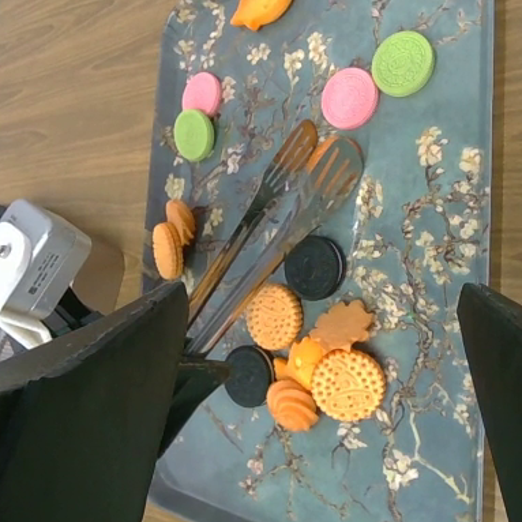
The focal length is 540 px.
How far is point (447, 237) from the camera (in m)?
0.34
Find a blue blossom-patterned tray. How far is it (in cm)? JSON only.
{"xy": [427, 436], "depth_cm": 33.3}
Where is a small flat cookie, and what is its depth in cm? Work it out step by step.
Location: (349, 97)
Opposite edges: (327, 121), (371, 76)
Size in pixels = √((371 − 327)² + (121 − 76)²) = 63 px
Actual size ≈ 4.5 cm
Distance = focal length × actual size ÷ size in pixels = 540 × 4.5 ÷ 63 = 38.6 cm
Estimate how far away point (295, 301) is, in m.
0.39
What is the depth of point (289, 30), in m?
0.42
